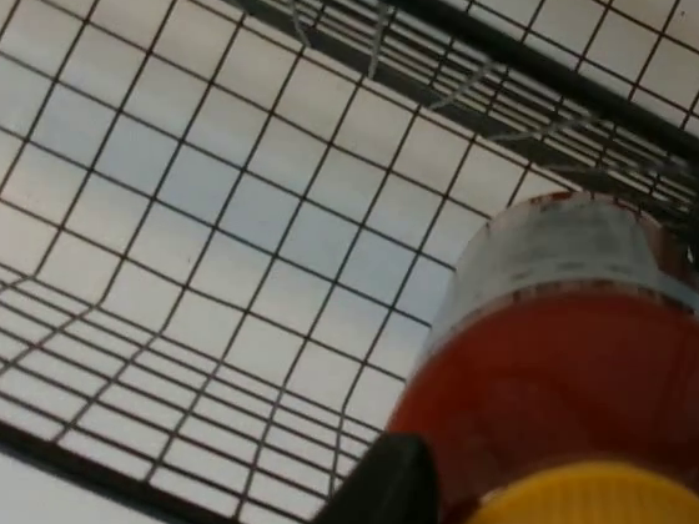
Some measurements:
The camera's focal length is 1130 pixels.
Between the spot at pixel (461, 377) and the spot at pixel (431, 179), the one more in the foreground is the spot at pixel (461, 377).
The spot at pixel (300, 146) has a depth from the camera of 28.1 cm.
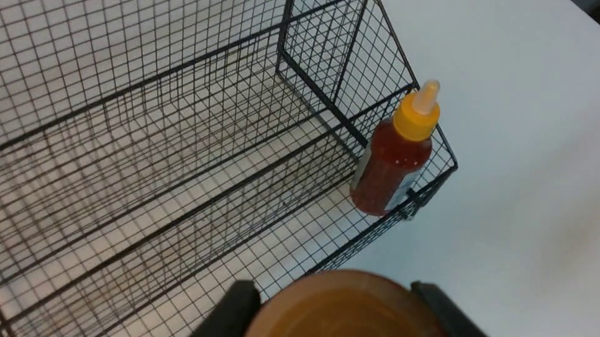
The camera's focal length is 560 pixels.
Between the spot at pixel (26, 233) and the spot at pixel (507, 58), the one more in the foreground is the spot at pixel (26, 233).
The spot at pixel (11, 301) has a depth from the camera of 47.9 cm.
